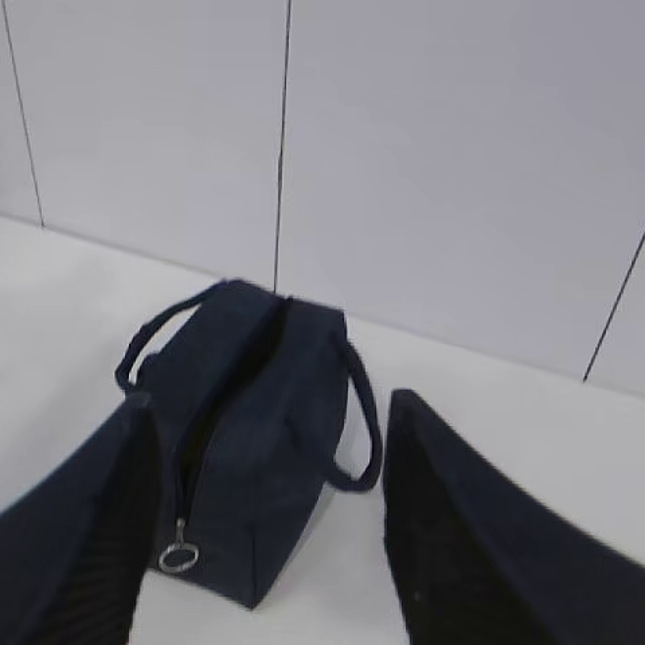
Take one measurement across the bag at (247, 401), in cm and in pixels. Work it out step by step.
Physical size ~ 23.8 cm
Edges: (225, 281), (280, 571)
Size in the image = sqrt((280 - 225)**2 + (571 - 281)**2) = 295 px
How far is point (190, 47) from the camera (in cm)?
77.2
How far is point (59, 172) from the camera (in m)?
0.979
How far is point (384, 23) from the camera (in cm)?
64.5
